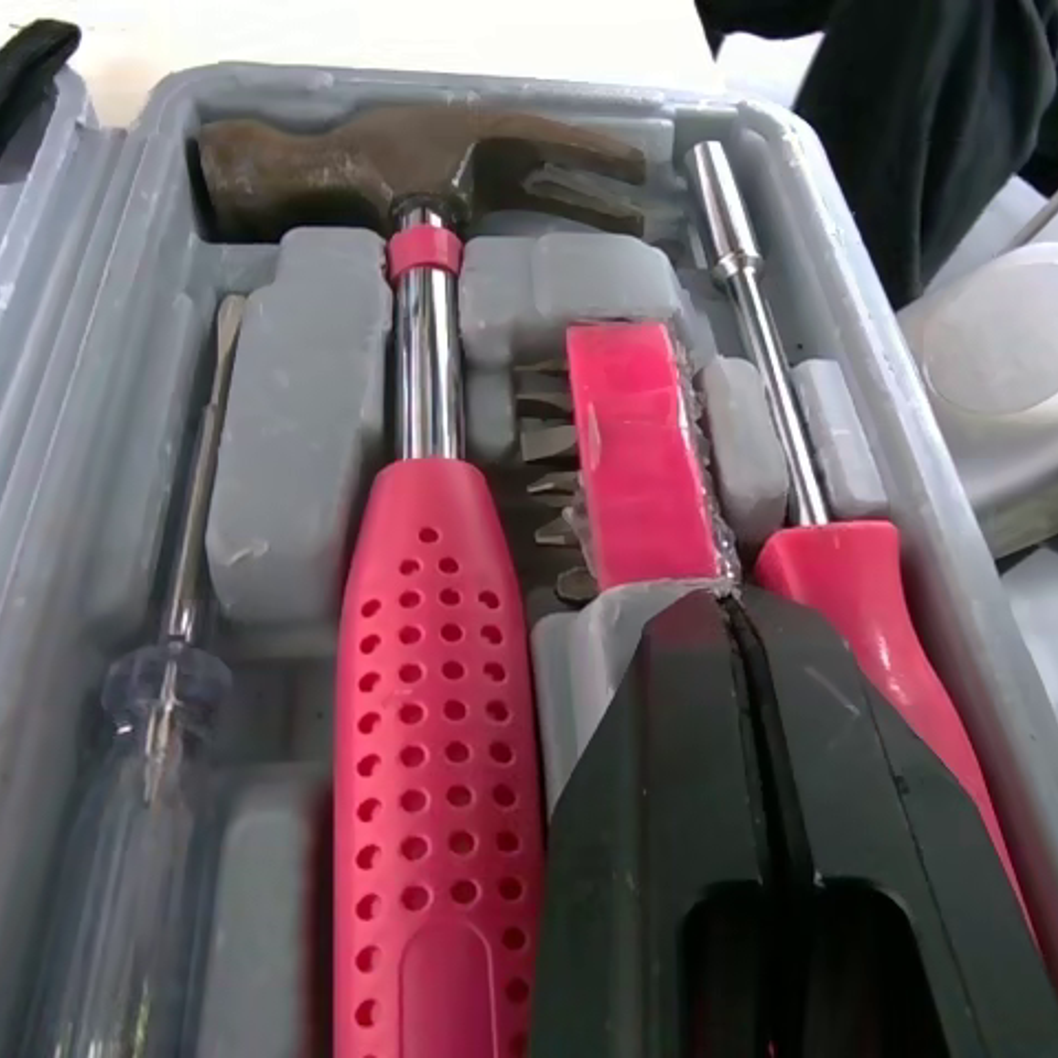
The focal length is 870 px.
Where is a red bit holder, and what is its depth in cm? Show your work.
Position in the image: (631, 472)
Opposite edges: (580, 459), (696, 444)
Apparent size = √((696 - 580)² + (459 - 444)²) = 117 px
Real size ≈ 1.6 cm
Depth = focal length × real size / apparent size = 870 × 1.6 / 117 = 11.9 cm
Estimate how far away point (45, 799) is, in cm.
8.3
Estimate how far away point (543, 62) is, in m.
0.191
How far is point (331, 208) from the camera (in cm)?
14.0
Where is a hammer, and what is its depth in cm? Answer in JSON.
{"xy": [426, 664], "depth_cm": 9.4}
